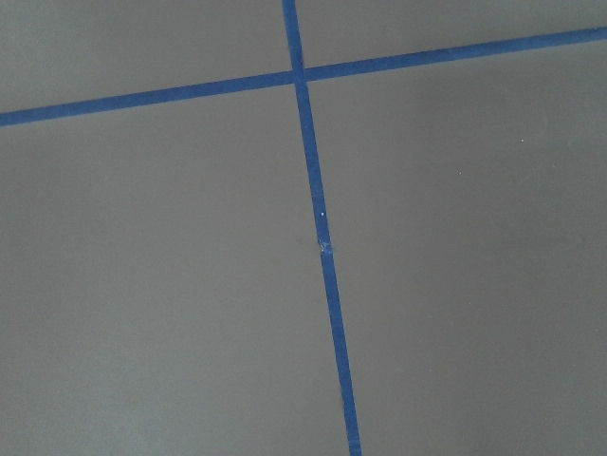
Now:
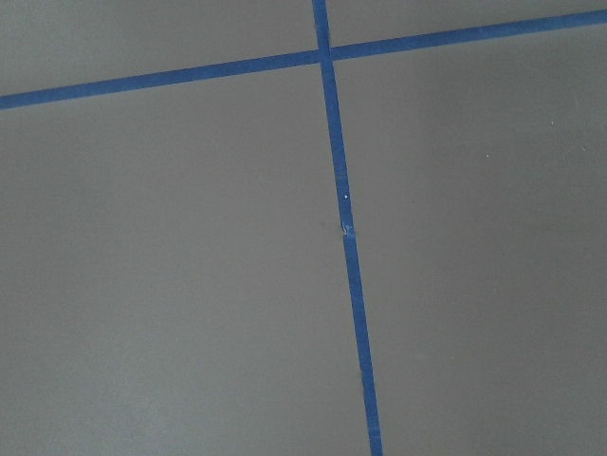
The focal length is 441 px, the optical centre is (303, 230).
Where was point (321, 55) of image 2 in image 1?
[295, 76]
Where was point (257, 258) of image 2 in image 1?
[235, 277]
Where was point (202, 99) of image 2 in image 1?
[178, 120]
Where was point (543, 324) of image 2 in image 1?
[517, 335]
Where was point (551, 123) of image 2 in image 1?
[520, 140]
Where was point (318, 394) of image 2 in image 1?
[298, 409]
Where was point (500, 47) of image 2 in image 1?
[469, 66]
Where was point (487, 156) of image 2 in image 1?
[459, 173]
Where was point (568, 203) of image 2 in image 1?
[538, 218]
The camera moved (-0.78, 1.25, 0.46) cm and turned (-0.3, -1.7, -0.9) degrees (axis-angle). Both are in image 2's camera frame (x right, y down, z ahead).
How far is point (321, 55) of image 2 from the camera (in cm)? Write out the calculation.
Match in image 1: (295, 76)
Lens distortion: small
Corrected for the turn = (295, 76) rotated by (0.3, 1.7, 0.9) degrees = (311, 73)
Shift in y = 73 - 55 = 18 px
Pixels from centre = 73 - 230 = -157 px
Depth = (focal length * move down - pixels from centre * move ahead) / shift = (441 * 1.25 - (-157) * 0.46) / 18 = (551.25 - (-72.22)) / 18 = 623.47 / 18 = 34.6 cm
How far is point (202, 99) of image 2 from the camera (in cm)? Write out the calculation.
Match in image 1: (178, 120)
Lens distortion: small
Corrected for the turn = (178, 120) rotated by (0.3, 1.7, 0.9) degrees = (194, 117)
Shift in y = 117 - 99 = 18 px
Pixels from centre = 117 - 230 = -113 px
Depth = (focal length * move down - pixels from centre * move ahead) / shift = (441 * 1.25 - (-113) * 0.46) / 18 = (551.25 - (-51.98)) / 18 = 603.23 / 18 = 33.5 cm
